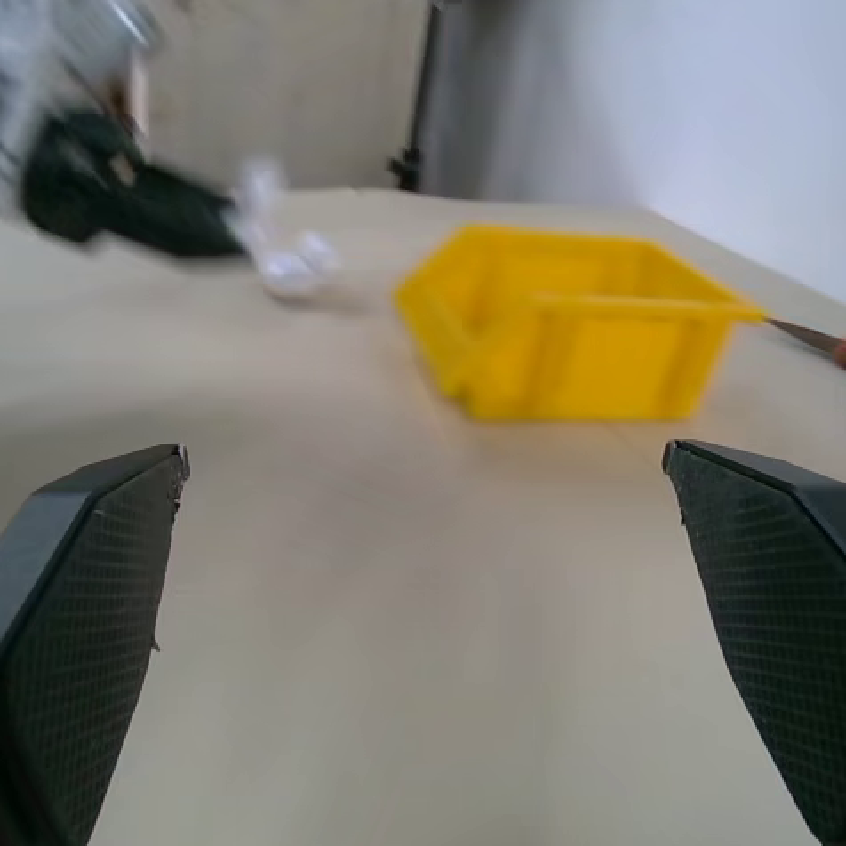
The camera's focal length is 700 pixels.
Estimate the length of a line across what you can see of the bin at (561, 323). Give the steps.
Physical size ≈ 19.3 cm
Edge pixels: (404, 323), (736, 323)
Apparent size = 736 - 404 = 332 px
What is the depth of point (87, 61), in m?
0.286
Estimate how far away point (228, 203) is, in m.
0.344
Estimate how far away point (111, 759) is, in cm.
7.5
